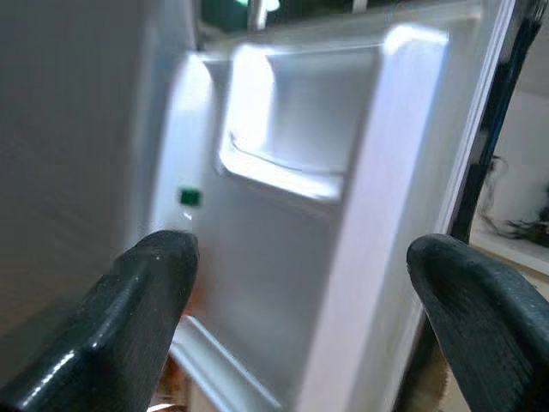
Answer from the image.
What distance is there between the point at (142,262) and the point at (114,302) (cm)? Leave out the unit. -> 1.2
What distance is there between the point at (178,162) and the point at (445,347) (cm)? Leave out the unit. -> 45.9
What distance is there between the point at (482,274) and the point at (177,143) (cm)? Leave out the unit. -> 46.6
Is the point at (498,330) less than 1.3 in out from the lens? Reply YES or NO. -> NO
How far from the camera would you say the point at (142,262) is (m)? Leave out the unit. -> 0.074
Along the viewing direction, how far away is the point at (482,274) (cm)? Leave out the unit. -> 7.3
